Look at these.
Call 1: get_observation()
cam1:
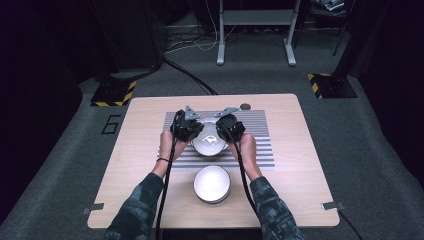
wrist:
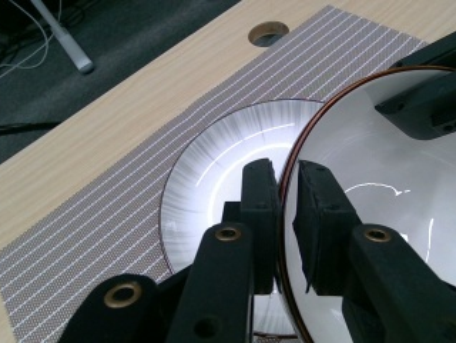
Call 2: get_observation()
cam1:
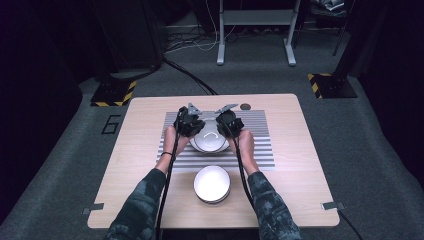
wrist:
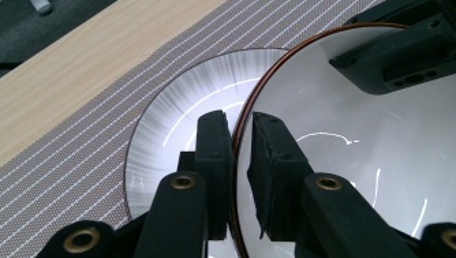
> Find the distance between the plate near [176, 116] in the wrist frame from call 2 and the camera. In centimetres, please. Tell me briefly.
23.1 centimeters.
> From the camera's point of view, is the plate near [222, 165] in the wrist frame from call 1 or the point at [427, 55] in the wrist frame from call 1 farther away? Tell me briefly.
It's the plate near [222, 165] in the wrist frame from call 1.
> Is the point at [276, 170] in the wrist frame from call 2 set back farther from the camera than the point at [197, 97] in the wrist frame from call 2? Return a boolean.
false
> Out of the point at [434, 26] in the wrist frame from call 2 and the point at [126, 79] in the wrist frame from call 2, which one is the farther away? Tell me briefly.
the point at [126, 79] in the wrist frame from call 2
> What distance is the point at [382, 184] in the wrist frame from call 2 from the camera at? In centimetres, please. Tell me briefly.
Its depth is about 15.2 centimeters.
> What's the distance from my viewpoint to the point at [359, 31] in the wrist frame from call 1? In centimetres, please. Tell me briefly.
Roughly 33.4 centimeters from the viewpoint.
